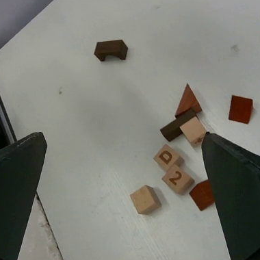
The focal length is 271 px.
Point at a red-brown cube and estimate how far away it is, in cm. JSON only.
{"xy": [241, 109], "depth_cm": 39.2}
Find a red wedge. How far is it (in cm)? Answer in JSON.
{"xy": [187, 100], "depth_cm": 41.8}
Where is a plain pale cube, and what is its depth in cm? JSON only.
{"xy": [145, 200], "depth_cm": 38.3}
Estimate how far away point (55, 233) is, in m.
0.453
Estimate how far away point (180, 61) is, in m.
0.487
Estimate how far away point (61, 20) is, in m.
0.688
